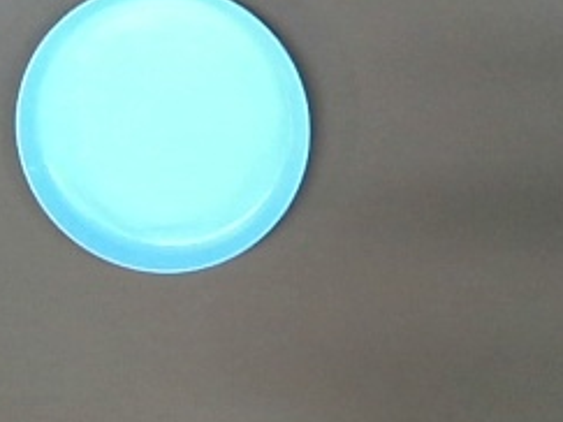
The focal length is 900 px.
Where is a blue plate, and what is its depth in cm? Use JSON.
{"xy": [165, 124], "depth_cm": 58.2}
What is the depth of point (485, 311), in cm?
60.6
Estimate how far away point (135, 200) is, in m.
0.592
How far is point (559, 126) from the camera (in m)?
0.578
